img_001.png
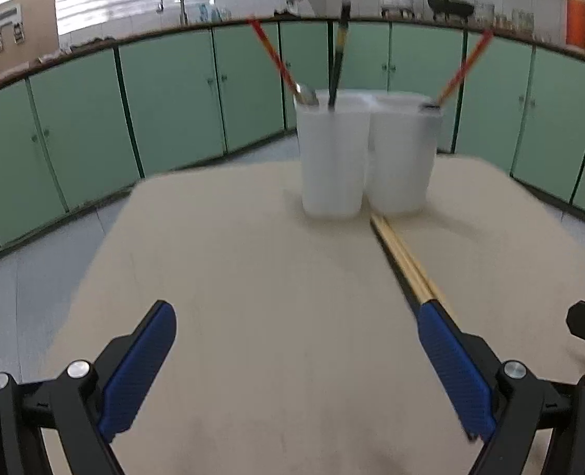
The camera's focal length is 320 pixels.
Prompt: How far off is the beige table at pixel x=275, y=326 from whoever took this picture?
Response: ~0.233 metres

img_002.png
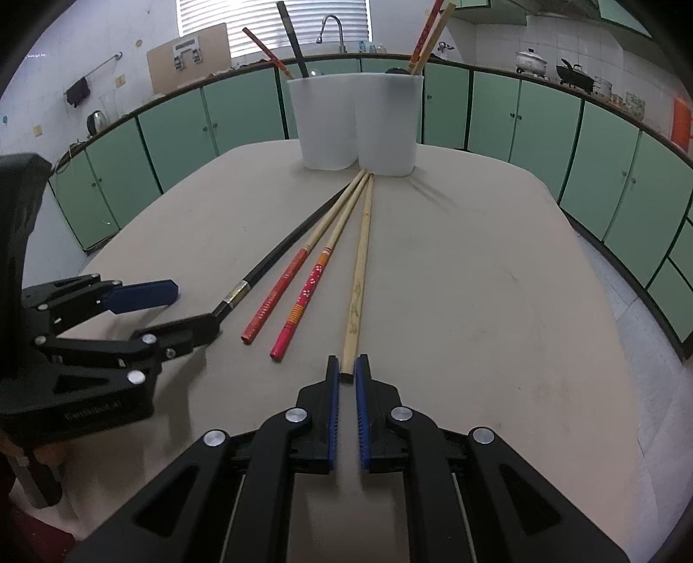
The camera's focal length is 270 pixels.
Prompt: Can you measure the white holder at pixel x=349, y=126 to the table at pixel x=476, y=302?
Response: ~0.236 metres

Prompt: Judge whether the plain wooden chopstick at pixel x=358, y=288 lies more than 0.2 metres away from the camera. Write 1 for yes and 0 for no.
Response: 0

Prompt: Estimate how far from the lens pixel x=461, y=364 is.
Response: ~0.123 metres

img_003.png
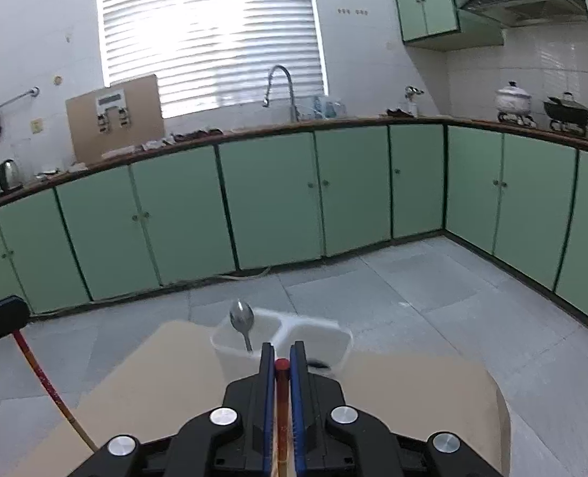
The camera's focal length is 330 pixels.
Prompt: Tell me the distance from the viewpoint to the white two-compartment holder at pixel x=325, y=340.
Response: ~0.350 metres

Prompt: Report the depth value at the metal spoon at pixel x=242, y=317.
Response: ~0.378 metres

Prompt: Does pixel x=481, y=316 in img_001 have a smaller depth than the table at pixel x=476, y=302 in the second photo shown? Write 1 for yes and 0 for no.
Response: 0

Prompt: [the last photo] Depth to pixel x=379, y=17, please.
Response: ~2.007 metres

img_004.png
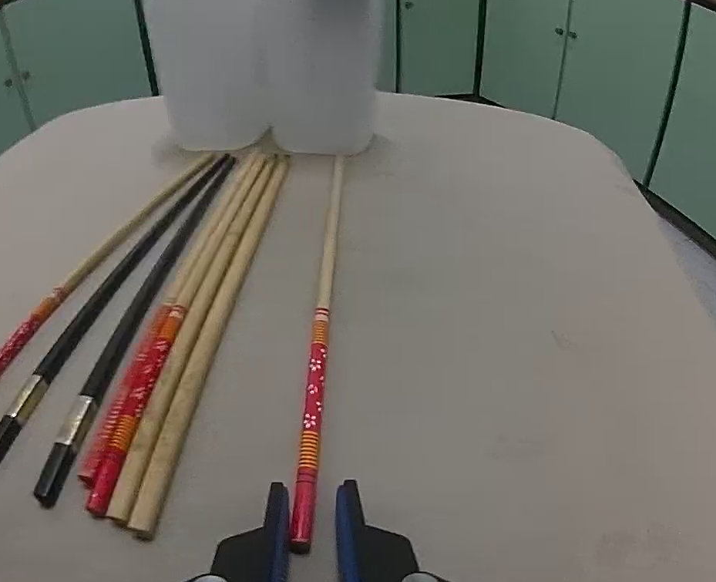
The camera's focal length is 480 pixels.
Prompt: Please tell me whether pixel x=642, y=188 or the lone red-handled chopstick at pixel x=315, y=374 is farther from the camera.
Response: pixel x=642, y=188

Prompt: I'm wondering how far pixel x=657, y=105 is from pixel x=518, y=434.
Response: ~1.590 metres

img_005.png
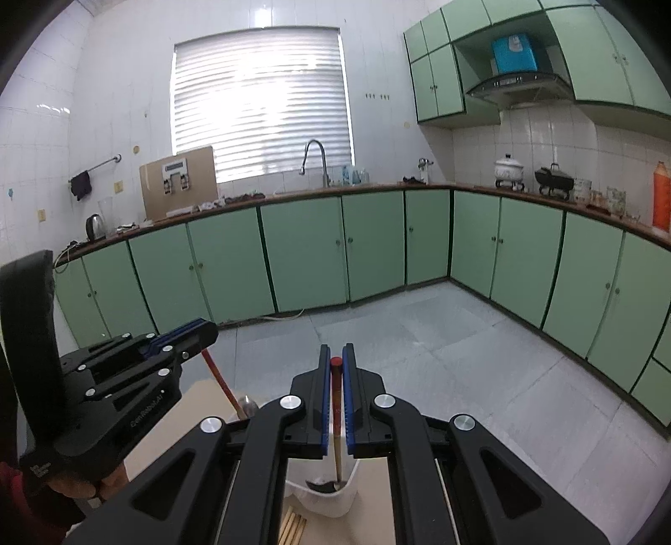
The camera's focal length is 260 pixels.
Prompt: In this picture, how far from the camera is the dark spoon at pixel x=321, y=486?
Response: ~0.179 metres

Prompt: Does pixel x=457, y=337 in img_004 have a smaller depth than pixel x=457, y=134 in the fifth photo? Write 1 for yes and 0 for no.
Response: 1

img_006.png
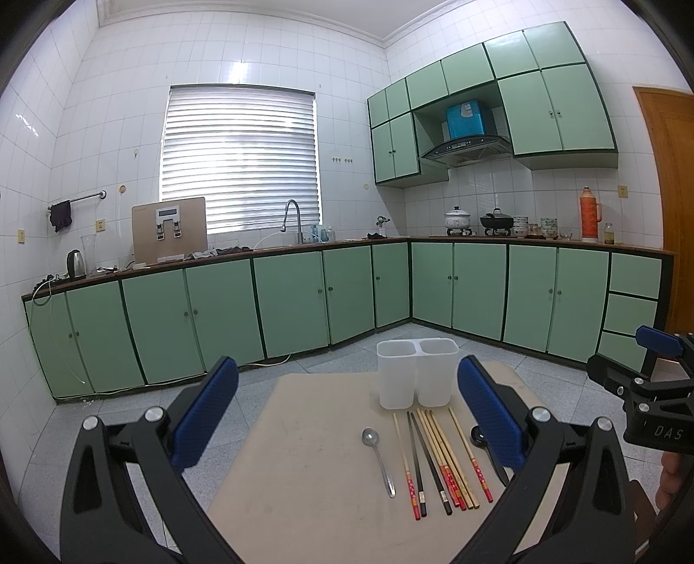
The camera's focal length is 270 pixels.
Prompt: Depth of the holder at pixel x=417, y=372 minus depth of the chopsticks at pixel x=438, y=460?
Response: ~0.134 metres

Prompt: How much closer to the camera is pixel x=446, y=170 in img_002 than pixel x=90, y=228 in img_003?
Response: 1.175 metres

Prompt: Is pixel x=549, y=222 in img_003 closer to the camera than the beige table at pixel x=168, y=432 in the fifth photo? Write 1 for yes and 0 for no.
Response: 0

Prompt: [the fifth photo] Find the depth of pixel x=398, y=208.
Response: ~1.619 metres

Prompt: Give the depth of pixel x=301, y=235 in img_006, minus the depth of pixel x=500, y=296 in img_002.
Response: 2.038 metres

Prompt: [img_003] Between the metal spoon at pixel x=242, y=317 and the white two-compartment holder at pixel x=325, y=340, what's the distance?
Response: ~0.101 metres

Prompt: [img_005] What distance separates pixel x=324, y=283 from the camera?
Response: ~1.644 metres

